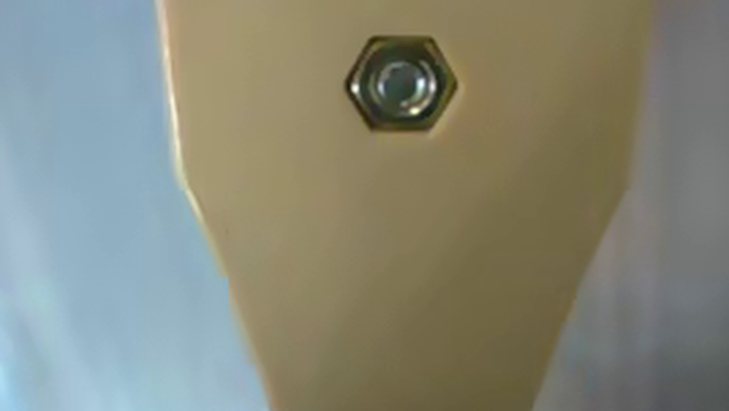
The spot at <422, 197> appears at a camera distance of 7 cm.
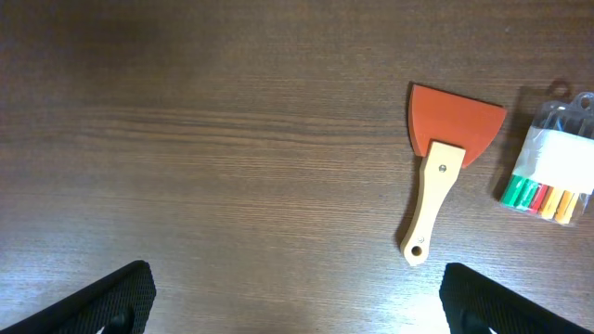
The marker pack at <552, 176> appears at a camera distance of 28 cm.
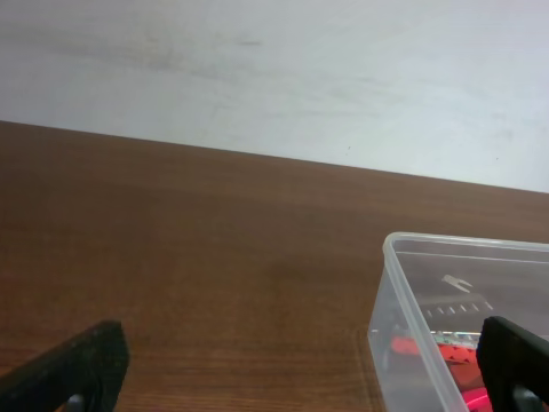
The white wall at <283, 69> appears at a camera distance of 56 cm.
